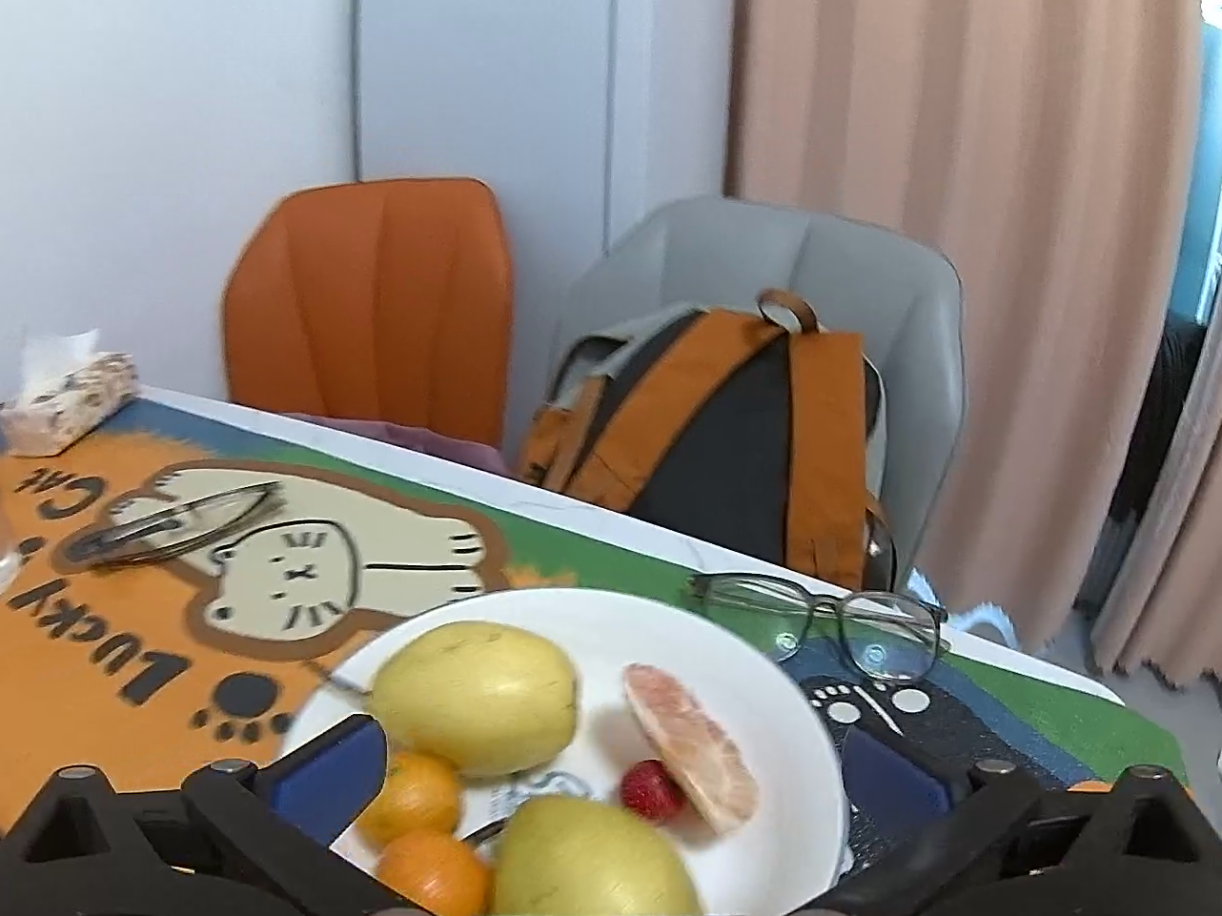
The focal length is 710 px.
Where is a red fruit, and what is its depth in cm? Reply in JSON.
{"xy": [646, 788], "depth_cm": 24.9}
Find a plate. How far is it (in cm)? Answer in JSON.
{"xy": [779, 857], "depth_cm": 22.6}
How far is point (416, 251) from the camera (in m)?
0.982
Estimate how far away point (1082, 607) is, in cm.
144.3
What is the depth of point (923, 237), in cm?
115.7
